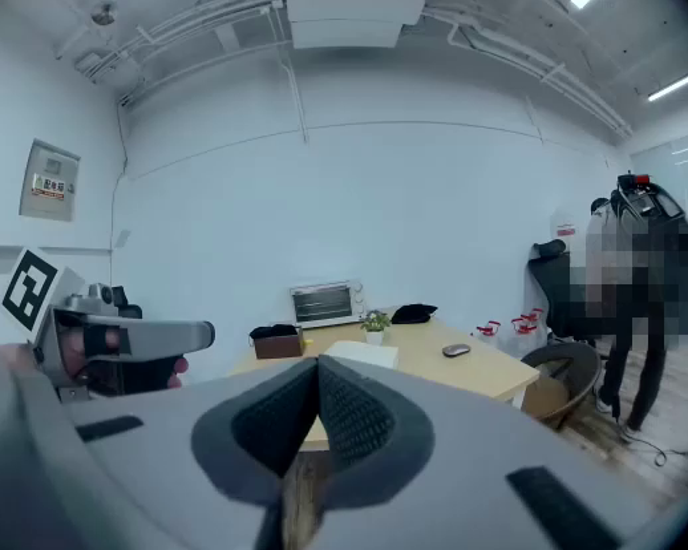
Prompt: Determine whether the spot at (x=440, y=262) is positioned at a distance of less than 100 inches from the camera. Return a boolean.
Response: true

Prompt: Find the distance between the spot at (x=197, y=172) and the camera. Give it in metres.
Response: 1.157 metres

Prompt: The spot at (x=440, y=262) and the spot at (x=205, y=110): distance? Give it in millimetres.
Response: 2267 millimetres

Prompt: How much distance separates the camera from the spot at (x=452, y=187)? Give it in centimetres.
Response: 140.5 centimetres

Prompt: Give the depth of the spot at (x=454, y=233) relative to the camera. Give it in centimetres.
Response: 143.5 centimetres

